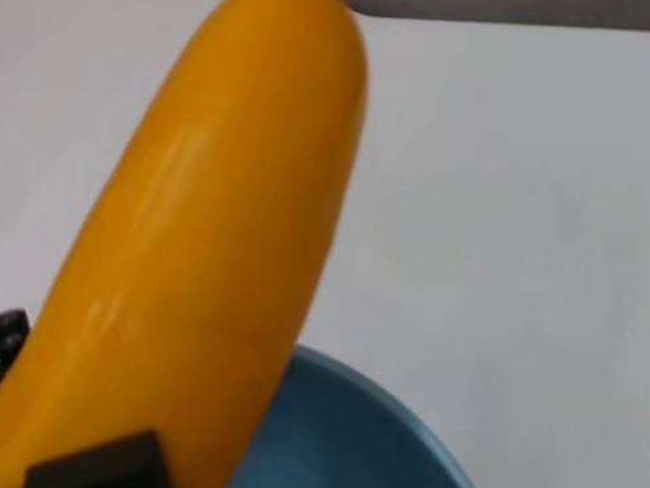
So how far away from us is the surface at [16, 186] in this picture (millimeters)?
Approximately 484 mm.

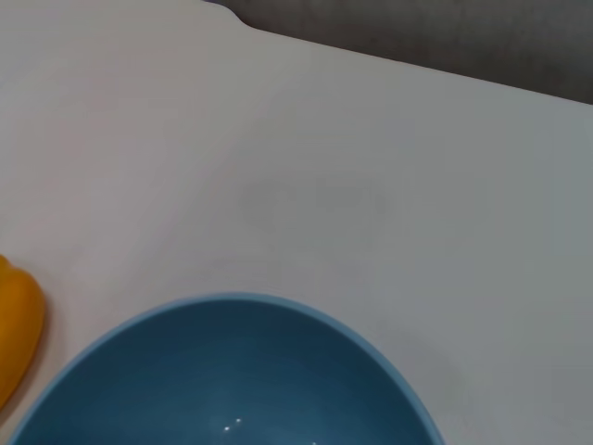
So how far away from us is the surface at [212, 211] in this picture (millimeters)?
Approximately 365 mm.

